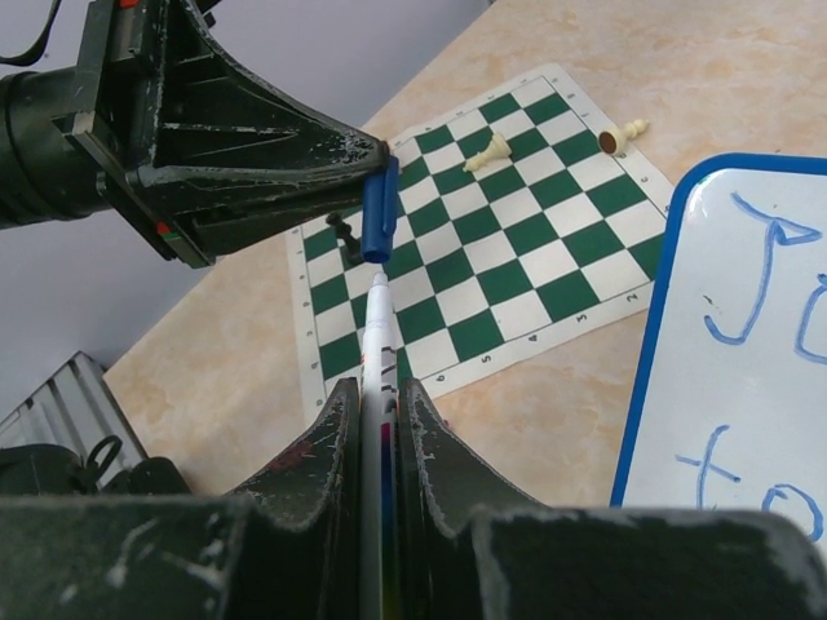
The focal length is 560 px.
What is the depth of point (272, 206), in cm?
21.0
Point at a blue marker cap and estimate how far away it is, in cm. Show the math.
Location: (377, 213)
Endpoints: (377, 263), (381, 171)
Apparent span = sqrt((381 - 377)^2 + (263 - 171)^2) = 92 px
Physical span ≈ 3.4 cm
Depth = focal length * physical span / apparent span = 560 * 3.4 / 92 = 20.7 cm
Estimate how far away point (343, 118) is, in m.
0.72
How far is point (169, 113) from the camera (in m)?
0.20
